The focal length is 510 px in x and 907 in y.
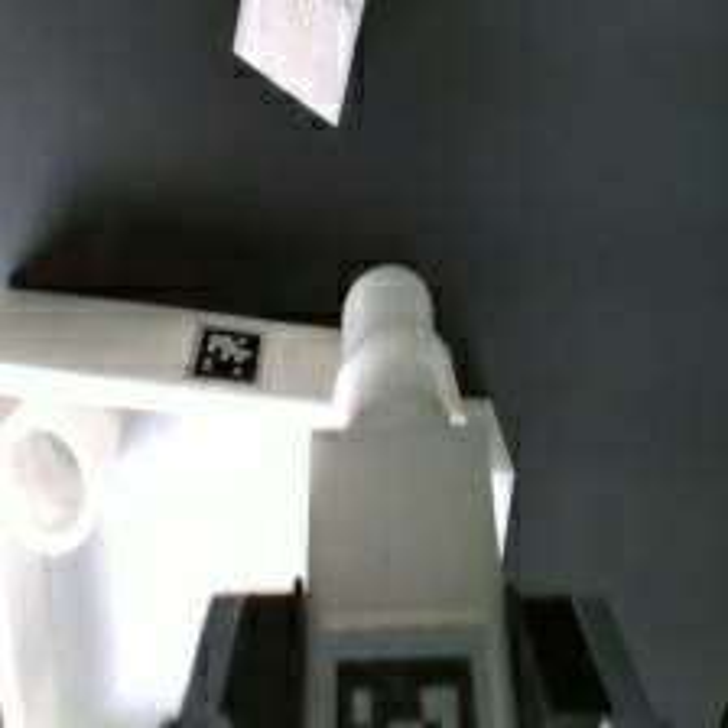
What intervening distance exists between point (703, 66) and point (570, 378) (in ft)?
0.256

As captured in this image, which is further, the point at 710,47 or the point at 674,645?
the point at 674,645

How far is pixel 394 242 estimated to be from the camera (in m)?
0.189

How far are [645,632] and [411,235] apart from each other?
167mm

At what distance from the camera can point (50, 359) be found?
0.166 m

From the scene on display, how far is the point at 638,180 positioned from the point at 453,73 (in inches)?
2.94

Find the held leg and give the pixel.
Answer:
(401,440)

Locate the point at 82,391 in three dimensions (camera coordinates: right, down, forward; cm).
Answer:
(-9.1, 0.6, 16.4)

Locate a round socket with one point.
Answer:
(47, 482)

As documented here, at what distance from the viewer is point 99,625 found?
8.58 inches

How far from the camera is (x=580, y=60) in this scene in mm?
178

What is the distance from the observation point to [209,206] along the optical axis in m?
0.180

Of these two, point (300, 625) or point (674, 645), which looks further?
point (674, 645)

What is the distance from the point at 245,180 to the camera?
17.9cm

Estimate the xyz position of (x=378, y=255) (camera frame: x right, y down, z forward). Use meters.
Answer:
(0.003, -0.022, 0.190)

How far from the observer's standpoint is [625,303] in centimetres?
20.4

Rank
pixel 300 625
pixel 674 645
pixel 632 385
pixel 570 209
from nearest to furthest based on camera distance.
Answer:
pixel 300 625 < pixel 570 209 < pixel 632 385 < pixel 674 645

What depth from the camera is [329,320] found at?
19.5 centimetres

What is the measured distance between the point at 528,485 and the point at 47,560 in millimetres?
200
